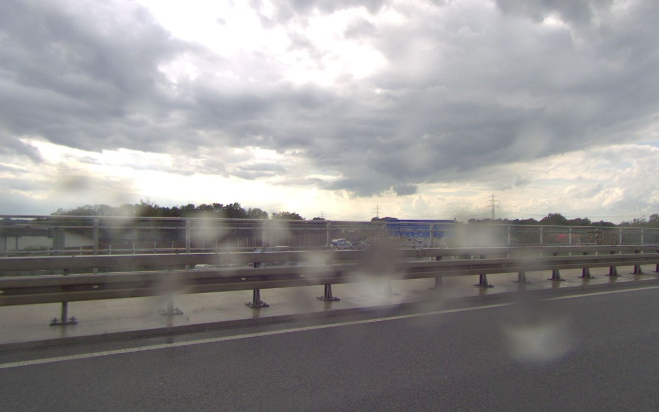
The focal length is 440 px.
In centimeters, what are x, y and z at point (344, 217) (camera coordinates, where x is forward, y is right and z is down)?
(1167, 40, 30)

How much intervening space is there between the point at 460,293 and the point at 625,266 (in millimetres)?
8592

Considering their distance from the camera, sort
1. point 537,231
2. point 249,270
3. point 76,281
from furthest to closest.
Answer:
point 537,231 > point 249,270 > point 76,281

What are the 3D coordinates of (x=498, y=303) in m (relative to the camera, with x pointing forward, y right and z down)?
(7.65, 2.94, 1.64)

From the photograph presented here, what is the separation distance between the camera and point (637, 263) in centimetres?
1476

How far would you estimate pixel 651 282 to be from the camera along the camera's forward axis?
1097cm

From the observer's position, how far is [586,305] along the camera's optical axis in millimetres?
7813

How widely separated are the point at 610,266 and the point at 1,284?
45.6ft

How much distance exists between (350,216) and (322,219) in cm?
80

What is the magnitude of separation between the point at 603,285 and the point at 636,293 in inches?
44.9

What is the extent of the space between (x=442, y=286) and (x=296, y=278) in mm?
3342

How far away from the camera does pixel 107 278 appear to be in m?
5.51

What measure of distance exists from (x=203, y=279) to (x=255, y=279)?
78 centimetres

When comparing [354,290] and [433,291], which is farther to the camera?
[433,291]

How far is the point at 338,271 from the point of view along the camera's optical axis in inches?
293

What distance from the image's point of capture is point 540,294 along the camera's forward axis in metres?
8.64

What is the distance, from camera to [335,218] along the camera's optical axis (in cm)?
1155

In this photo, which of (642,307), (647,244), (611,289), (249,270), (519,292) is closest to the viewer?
(249,270)

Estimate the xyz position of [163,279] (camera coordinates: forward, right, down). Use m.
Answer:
(5.91, -2.28, 0.97)

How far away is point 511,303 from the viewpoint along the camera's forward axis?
7628 mm

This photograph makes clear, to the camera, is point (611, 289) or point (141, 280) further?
point (611, 289)

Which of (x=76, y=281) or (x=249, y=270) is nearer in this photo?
(x=76, y=281)

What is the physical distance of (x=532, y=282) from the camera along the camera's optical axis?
32.2 ft
